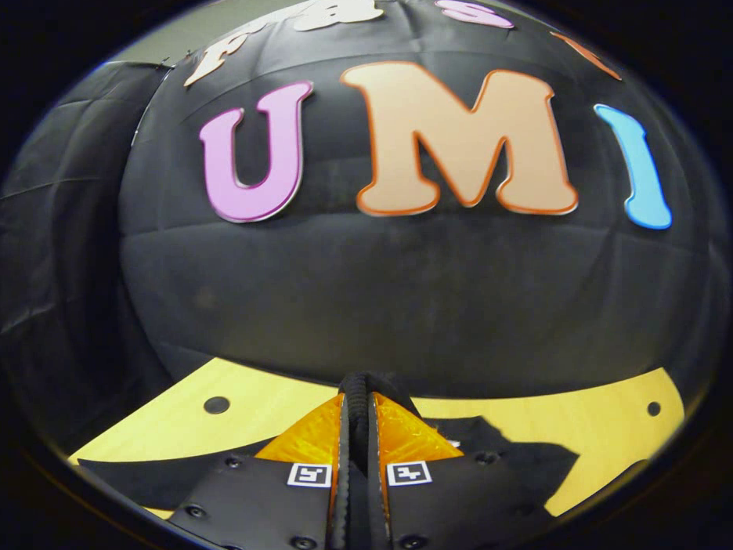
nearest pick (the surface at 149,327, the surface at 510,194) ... the surface at 510,194
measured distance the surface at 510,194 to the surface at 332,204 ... 27.2 centimeters
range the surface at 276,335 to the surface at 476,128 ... 53.6 centimeters
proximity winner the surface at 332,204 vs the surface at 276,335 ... the surface at 332,204
